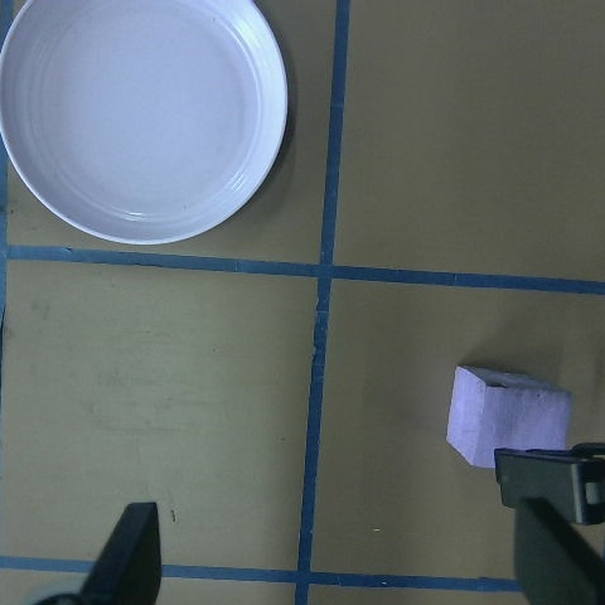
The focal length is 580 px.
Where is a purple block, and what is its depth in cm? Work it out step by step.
Pixel: (501, 410)
Edges: (450, 413), (566, 429)
Span in the image = √((566 - 450)² + (429 - 413)²) = 117 px
Physical span ≈ 7.8 cm
Depth = focal length · physical span / span in the image = 580 · 7.8 / 117 = 38.7 cm
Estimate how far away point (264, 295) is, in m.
0.43
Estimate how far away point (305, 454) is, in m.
0.44
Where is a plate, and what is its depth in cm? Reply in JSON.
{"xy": [141, 107], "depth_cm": 41.8}
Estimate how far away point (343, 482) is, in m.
0.45
